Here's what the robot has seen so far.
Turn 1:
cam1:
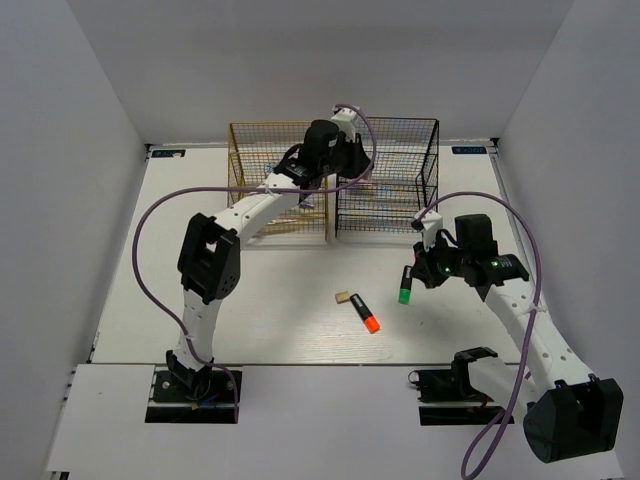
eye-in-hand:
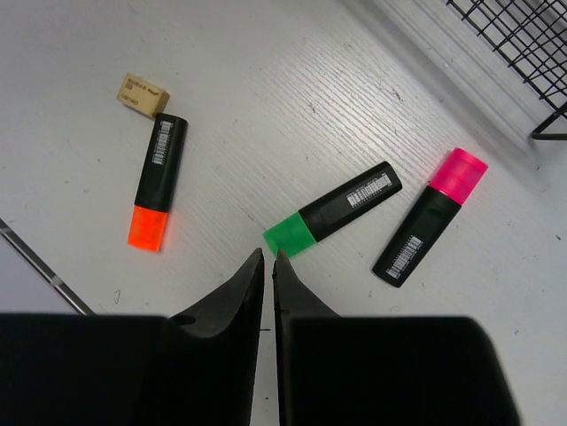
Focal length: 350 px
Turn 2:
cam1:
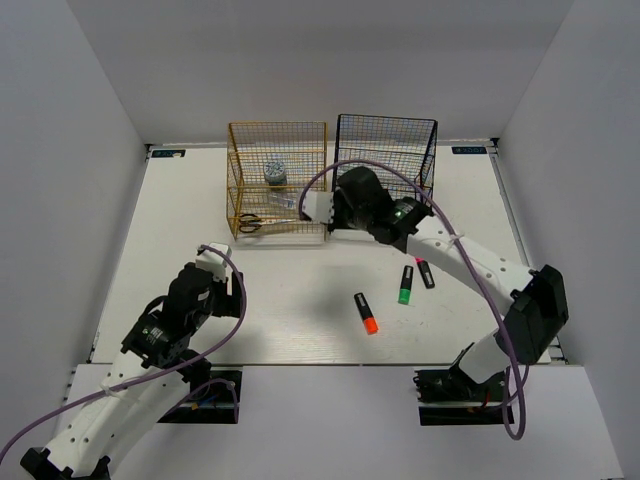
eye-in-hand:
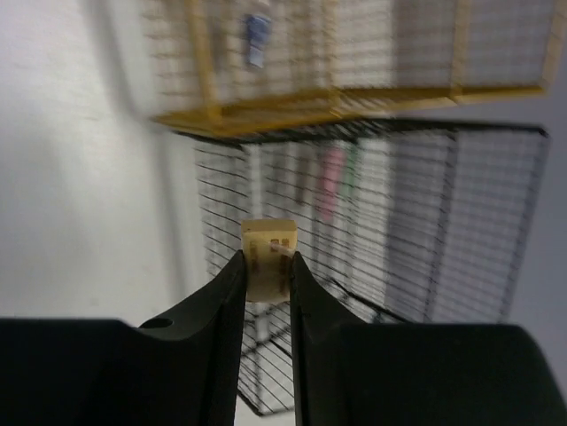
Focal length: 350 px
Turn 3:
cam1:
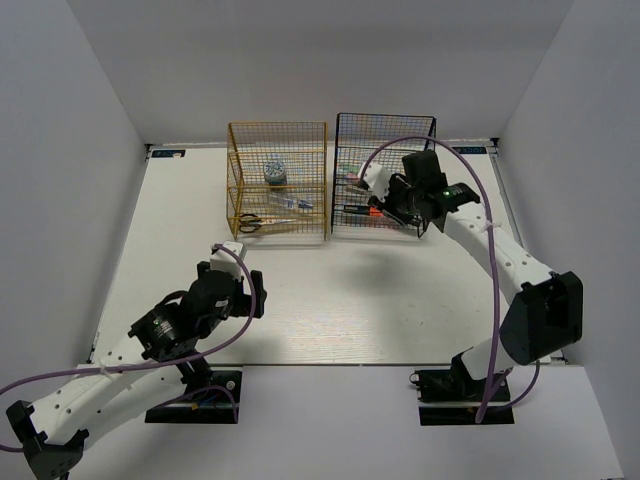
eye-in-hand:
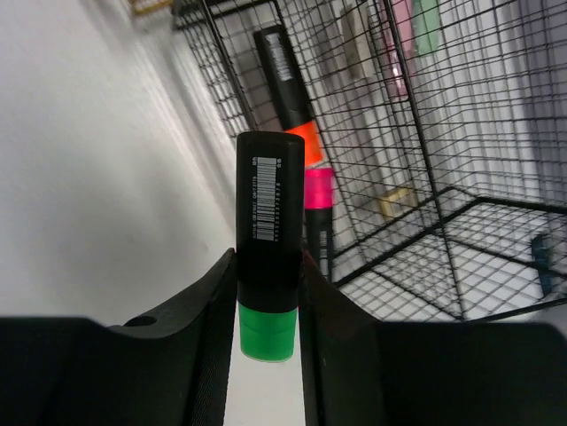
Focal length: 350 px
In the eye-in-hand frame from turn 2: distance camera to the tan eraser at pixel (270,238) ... 13.2 cm.
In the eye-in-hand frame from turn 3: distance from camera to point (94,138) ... 26.4 cm.
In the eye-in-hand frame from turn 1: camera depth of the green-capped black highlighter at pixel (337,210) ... 24.8 cm.
